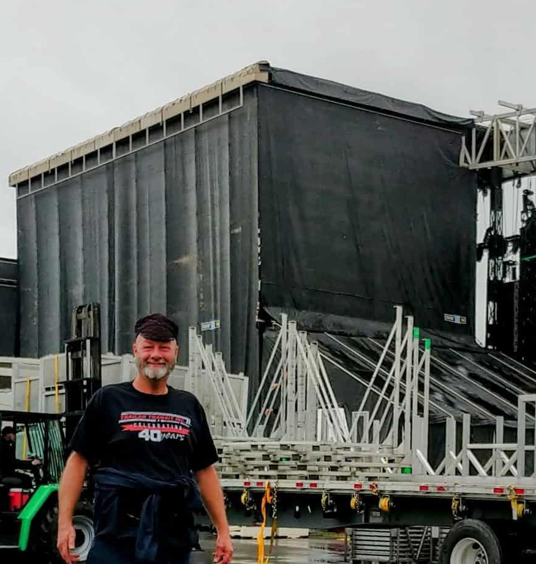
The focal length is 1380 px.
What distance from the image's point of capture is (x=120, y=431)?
5.74 meters

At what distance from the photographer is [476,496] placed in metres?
14.6

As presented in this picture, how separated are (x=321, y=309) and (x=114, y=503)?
1128 inches

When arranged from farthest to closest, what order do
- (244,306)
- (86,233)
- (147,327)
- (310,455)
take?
(86,233)
(244,306)
(310,455)
(147,327)

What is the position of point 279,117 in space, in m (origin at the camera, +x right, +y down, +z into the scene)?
(0.29, -4.06, 34.16)

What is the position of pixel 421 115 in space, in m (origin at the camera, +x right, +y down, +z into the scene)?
(4.14, -4.49, 37.26)

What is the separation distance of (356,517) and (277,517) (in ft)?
4.36

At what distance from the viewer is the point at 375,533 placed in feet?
70.9

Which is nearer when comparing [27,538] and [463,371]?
[27,538]

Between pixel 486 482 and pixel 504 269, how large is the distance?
79.9ft

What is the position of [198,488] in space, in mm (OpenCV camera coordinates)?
(-297, 886, 5936)

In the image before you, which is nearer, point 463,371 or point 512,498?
point 512,498

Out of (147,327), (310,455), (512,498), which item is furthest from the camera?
(310,455)

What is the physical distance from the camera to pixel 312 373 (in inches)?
798

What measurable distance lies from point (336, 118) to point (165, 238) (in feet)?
18.5

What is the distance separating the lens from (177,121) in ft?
121

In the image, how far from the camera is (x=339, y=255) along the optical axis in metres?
34.8

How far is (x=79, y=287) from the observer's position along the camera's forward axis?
134ft

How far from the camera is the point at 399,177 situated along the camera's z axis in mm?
36440

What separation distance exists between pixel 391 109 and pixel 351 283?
16.4 feet

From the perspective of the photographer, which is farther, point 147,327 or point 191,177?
point 191,177

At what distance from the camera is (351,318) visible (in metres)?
34.8

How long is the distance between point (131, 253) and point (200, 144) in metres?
4.14
